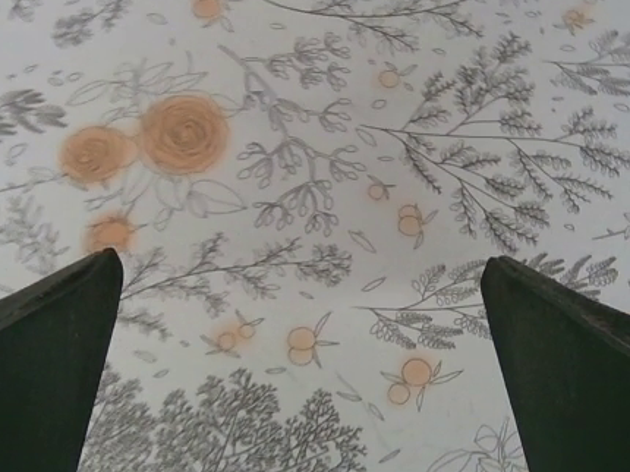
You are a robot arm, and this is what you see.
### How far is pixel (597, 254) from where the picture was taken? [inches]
9.7

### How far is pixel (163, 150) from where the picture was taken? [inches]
10.0

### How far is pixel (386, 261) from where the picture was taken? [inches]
9.6

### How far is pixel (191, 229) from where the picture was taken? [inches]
9.7

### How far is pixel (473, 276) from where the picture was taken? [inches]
9.6

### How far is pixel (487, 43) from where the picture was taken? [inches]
10.5

